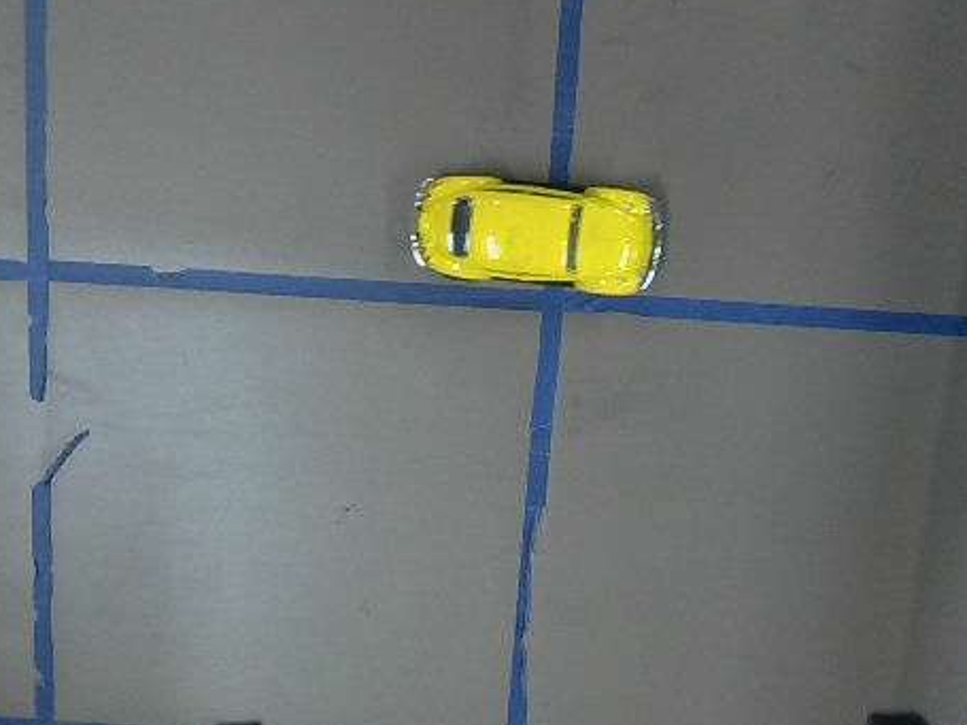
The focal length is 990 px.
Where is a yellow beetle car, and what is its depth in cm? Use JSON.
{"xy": [485, 228], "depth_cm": 44.6}
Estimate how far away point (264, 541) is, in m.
0.495
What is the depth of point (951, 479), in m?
0.483
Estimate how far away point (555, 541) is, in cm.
49.3
